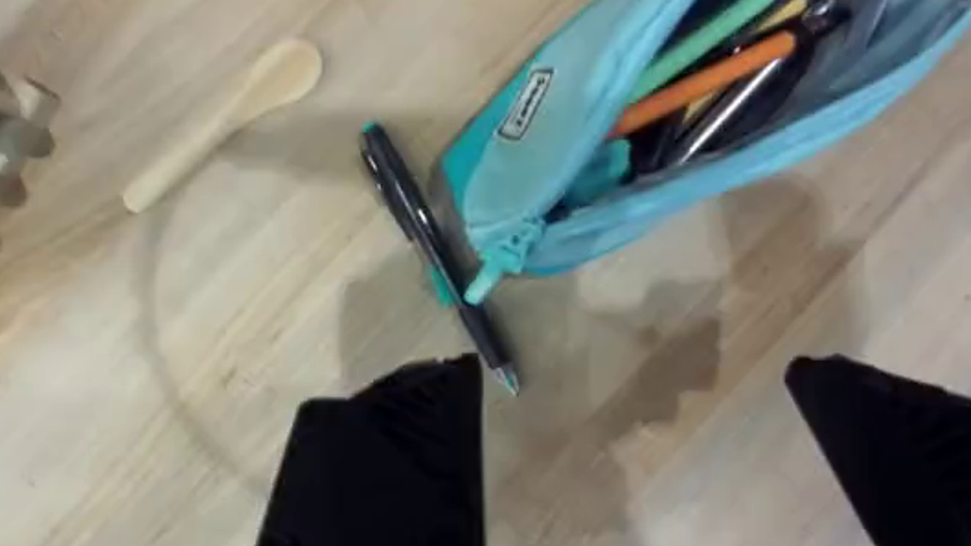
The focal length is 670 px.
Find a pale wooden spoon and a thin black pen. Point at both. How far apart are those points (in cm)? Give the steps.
Pale wooden spoon: pixel (219, 114), depth ≈ 30.3 cm
Thin black pen: pixel (433, 252), depth ≈ 31.5 cm
Gap across the image ≈ 11.4 cm
Depth gap = 31.5 - 30.3 = 1.2 cm
Straight-line distance = sqrt(gap across the image^2 + depth gap^2) = sqrt(11.4^2 + 1.2^2) = 11.5 cm
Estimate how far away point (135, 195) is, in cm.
30.1
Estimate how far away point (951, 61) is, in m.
0.344
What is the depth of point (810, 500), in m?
0.358
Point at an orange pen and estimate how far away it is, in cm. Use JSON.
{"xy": [712, 81], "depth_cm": 28.9}
